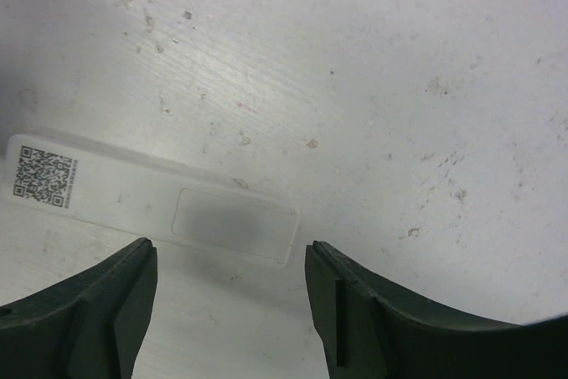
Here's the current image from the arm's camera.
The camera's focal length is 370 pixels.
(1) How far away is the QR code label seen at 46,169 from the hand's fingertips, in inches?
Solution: Around 4.0 in
